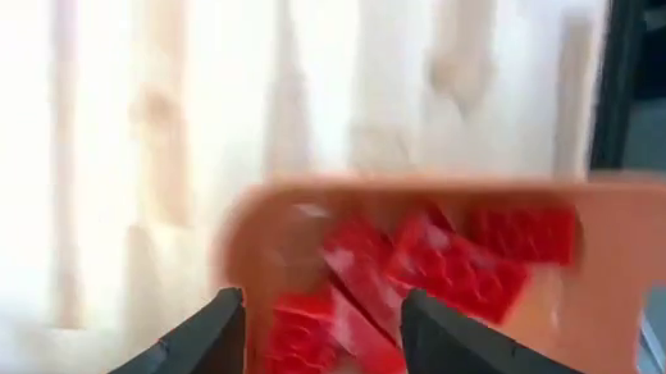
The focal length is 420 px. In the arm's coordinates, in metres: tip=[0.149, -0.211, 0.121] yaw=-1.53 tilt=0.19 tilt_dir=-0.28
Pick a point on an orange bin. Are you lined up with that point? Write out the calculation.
Orange bin: pixel (629, 256)
Spot straight below the gripper: (291, 229)
Offset right in the picture ≈ 0.154 m
Offset up in the picture ≈ -0.006 m
Picture right, in the arm's axes = (cos(yaw), sin(yaw)) = (cos(-1.53), sin(-1.53)) = (0.041, -0.999)
Picture up, in the arm's axes = (-sin(yaw), cos(yaw)) = (0.999, 0.041)
Move = offset right * picture right + offset up * picture up = 0.154 * (0.041, -0.999) + (-0.006) * (0.999, 0.041) = (0.000, -0.154) m
Goal = tip + move = (0.149, -0.211) + (0.000, -0.154) = (0.149, -0.365) m
Length of the move = sqrt(0.000^2 + (-0.154)^2) = 0.154 m
Lined up (within 0.02 m)? 0.154 >= 0.02, so no
